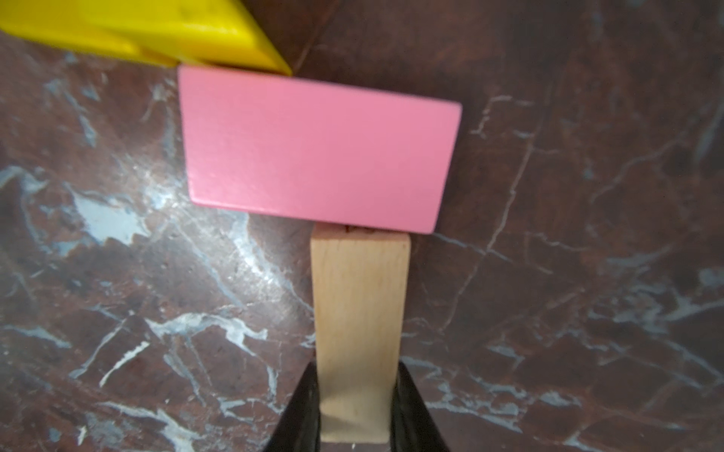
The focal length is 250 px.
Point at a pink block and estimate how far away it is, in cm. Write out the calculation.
Position in the image: (298, 148)
Edges: (183, 132), (448, 169)
Apparent span = √((448 - 183)² + (169 - 132)²) = 268 px
Actual span ≈ 6.0 cm
Distance from the camera = focal length × actual span / apparent span = 250 × 6.0 / 268 = 5.6 cm
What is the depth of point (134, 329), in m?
0.092
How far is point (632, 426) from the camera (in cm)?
11.0
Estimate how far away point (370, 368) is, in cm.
7.7
